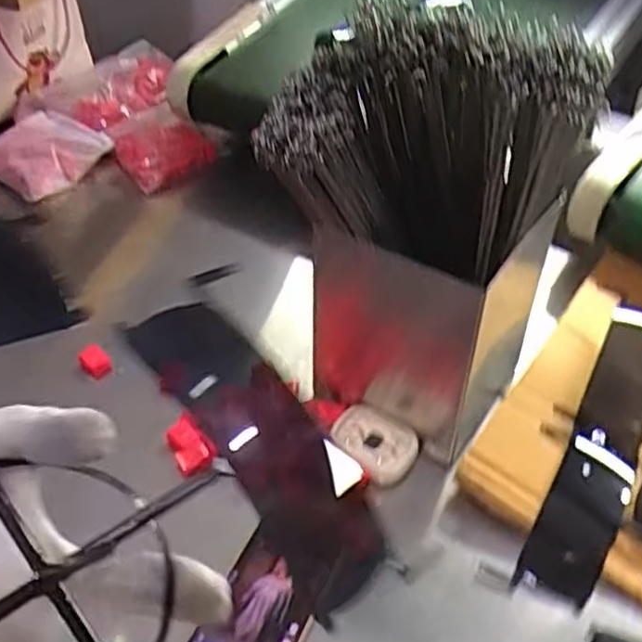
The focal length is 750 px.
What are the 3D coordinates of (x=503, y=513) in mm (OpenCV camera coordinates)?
(150, 159, 616)

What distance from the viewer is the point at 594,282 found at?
77.6cm

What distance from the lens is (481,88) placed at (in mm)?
570

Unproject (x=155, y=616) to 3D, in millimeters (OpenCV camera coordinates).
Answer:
(-58, 104, 265)

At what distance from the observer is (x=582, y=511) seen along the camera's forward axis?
0.722 meters

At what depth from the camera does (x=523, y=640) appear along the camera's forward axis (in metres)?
0.551

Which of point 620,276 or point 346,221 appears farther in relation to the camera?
point 620,276

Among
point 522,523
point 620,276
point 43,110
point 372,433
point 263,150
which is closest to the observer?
point 263,150

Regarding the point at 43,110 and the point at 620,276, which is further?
the point at 43,110

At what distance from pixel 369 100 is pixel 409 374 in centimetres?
25.8

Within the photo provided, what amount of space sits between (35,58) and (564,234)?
781 mm

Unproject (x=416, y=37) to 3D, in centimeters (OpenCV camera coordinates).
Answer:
(7.1, -21.3, 55.6)

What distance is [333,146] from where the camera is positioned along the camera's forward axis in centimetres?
54.1

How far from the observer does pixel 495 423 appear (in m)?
0.682

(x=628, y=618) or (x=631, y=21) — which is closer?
(x=628, y=618)

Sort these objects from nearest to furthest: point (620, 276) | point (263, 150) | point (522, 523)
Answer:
point (263, 150) < point (522, 523) < point (620, 276)

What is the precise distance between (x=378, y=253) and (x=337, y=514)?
0.757 feet

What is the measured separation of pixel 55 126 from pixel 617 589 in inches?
35.36

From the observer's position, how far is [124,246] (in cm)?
108.6

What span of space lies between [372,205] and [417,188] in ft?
0.144

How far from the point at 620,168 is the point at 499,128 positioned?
0.330 metres

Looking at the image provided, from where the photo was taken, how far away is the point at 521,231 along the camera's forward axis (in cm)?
57.8

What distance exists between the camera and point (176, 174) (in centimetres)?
101.8
